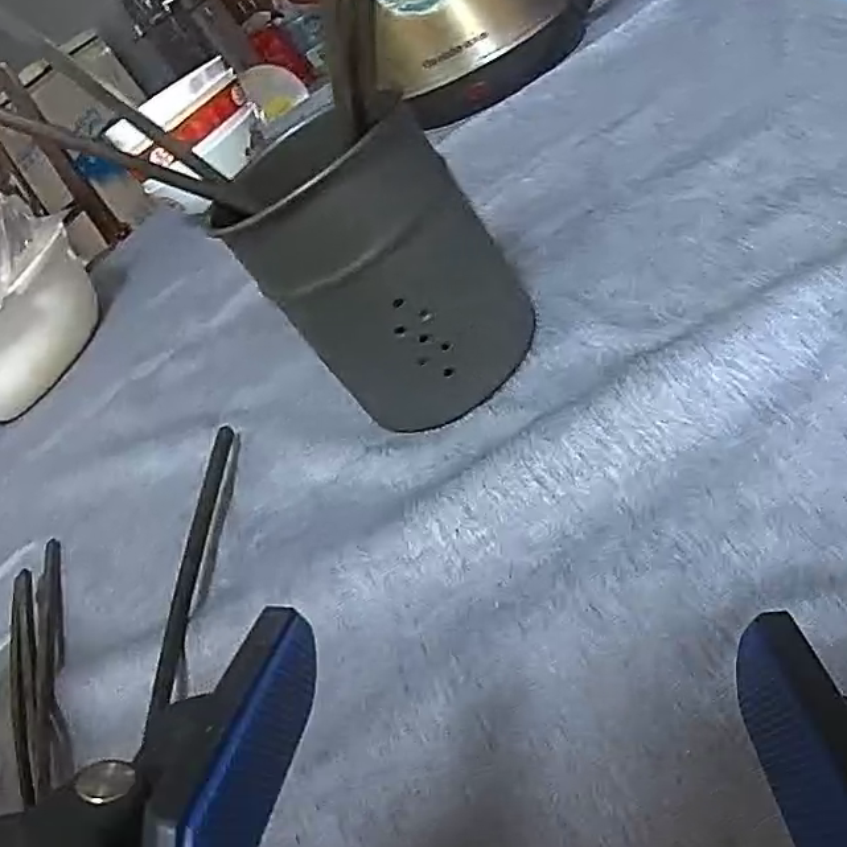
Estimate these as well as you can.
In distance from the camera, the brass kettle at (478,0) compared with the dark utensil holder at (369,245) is farther.
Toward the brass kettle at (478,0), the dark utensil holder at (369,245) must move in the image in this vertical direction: up.
